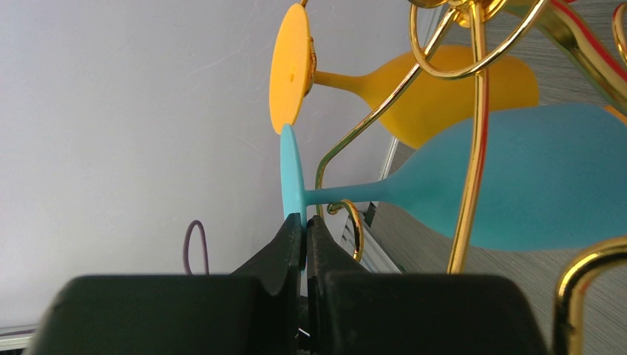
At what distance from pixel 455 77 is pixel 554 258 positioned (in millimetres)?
368

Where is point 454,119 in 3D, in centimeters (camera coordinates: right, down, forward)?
(9.3, -4.0, 20.6)

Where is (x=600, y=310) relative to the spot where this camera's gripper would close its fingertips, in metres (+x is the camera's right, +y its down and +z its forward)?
(0.295, 0.112, 0.169)

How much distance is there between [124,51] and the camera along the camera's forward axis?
19.49 inches

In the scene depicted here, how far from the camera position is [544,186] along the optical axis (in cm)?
14.2

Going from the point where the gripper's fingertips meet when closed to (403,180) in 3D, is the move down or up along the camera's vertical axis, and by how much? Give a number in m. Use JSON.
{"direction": "up", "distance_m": 0.019}

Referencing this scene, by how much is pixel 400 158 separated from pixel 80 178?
1.930 ft

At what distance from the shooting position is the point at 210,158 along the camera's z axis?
621 millimetres

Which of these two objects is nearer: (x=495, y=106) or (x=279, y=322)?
(x=279, y=322)

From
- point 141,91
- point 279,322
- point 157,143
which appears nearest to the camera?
point 279,322

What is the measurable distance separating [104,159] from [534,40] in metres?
0.674

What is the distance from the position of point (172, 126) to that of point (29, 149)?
22.1cm

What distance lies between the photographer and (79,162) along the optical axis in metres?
0.546

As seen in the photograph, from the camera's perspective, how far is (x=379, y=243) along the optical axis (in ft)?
2.224

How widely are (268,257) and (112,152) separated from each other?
22.73 inches

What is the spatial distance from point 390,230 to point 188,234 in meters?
0.423

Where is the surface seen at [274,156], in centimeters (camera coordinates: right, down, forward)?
(-7.2, -5.2, 66.2)

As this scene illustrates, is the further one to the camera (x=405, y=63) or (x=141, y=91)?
(x=141, y=91)

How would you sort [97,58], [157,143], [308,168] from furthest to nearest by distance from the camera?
[308,168]
[157,143]
[97,58]

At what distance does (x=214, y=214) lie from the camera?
2.226 feet

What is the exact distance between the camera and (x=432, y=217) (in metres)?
0.147

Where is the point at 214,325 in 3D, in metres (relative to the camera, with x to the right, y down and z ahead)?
(-0.009, 0.014, 0.030)

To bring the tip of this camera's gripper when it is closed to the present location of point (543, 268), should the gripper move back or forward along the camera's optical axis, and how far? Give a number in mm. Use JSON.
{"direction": "forward", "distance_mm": 221}

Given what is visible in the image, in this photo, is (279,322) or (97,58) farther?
(97,58)

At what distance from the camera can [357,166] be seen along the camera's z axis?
738 millimetres

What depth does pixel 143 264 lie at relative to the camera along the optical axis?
67.8 centimetres

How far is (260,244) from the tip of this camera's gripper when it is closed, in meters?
0.627
